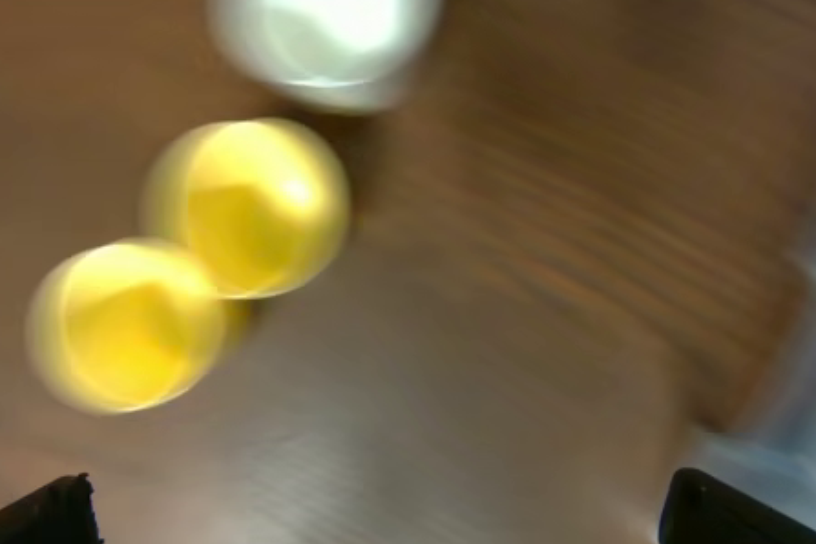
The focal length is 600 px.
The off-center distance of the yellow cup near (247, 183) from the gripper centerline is 6 centimetres to the left.
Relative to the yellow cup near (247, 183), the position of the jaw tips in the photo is lower.
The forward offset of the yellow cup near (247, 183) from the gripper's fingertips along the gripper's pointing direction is 22 centimetres.
